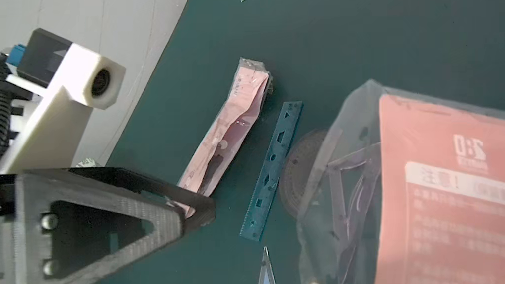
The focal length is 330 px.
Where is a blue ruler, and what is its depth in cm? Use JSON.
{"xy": [253, 224], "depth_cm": 37.1}
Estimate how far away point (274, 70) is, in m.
0.468
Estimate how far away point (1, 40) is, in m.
0.538
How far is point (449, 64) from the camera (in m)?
0.317
